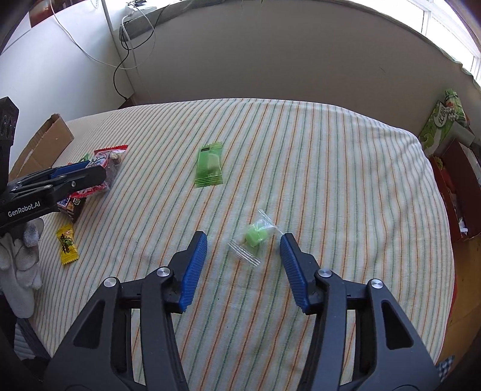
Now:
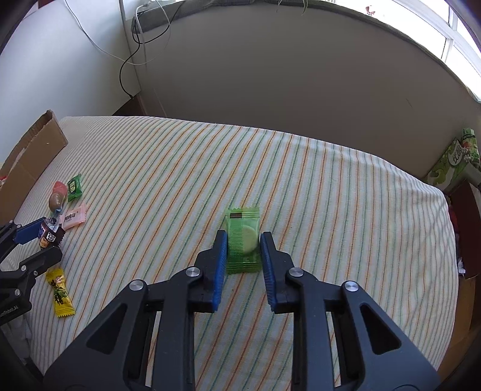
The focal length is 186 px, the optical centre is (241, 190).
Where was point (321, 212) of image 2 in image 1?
[279, 146]
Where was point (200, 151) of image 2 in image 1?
[183, 120]
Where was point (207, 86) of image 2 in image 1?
[193, 80]
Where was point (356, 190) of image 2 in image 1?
[312, 130]
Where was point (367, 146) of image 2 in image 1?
hidden
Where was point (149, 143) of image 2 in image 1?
[144, 122]
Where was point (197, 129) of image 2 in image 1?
[181, 106]
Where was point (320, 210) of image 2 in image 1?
[278, 145]
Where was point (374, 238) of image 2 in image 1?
[333, 164]
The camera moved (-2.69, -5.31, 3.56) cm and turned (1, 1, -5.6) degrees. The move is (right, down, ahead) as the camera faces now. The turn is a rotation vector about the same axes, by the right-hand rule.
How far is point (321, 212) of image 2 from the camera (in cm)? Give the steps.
Same point in image 1: (279, 146)
Lens distortion: too large to triangulate
Depth by eye: about 13.8 cm
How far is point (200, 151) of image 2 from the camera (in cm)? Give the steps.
Same point in image 1: (183, 120)
Lens distortion: too large to triangulate
Depth by eye: about 18.0 cm
